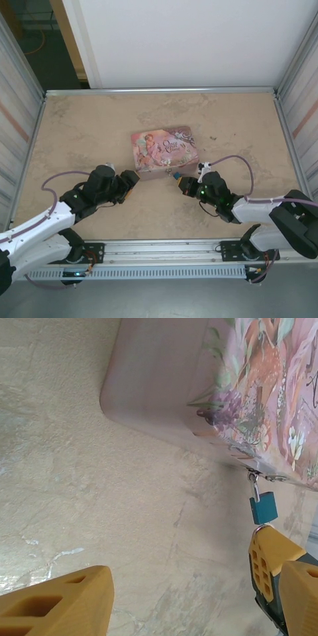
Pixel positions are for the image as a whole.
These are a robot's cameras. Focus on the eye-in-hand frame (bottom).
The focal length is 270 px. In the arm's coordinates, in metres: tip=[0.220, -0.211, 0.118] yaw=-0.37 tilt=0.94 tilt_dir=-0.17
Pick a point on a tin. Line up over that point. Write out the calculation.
Tin: at (167, 374)
Spot straight below the gripper: (48, 504)
Gap right in the image ≈ 0.042 m
Gap up in the image ≈ 0.069 m
Image right, in the arm's axes = (cos(yaw), sin(yaw)) = (cos(-0.37), sin(-0.37)) = (0.932, -0.362)
Image up, in the arm's axes = (-sin(yaw), cos(yaw)) = (0.362, 0.932)
Move = gap right × image right + gap up × image up = 0.042 × (0.932, -0.362) + 0.069 × (0.362, 0.932) = (0.064, 0.049) m
Goal = tip + move = (0.220, -0.211) + (0.064, 0.049) = (0.284, -0.162) m
Distance to move = √(0.064² + 0.049²) = 0.081 m
Lined up before the move (within 0.02 m)? 0.081 ≥ 0.02, so no
